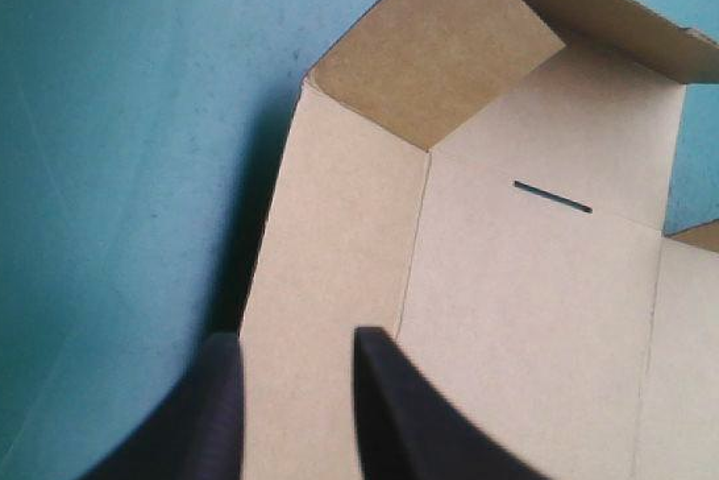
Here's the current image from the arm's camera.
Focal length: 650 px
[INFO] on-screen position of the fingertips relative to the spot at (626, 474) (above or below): Above.
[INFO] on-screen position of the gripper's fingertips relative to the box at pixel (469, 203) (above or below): Below.
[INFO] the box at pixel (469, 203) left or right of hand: Right.
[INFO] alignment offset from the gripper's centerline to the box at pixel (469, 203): Right: 9 cm, then down: 4 cm.
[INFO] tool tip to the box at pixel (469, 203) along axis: 20 cm.
